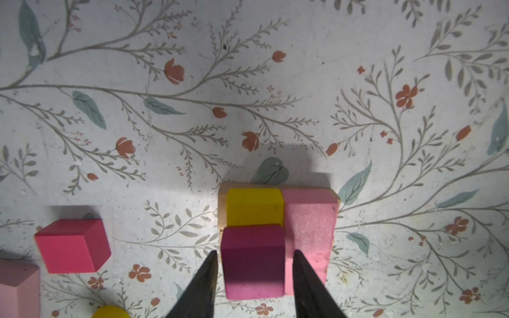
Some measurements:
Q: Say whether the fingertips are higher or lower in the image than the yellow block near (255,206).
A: Lower
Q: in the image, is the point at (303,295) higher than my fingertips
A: No
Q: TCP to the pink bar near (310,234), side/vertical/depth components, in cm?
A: 3.1 cm to the right / 0.9 cm up / 0.9 cm forward
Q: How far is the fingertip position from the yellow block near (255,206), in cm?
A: Approximately 2.8 cm
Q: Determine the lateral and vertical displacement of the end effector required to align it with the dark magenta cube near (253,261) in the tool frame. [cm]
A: 0.0 cm to the right / 1.1 cm up
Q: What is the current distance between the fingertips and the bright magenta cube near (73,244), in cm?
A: Approximately 11.4 cm
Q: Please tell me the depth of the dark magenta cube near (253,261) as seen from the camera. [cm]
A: Approximately 8.3 cm
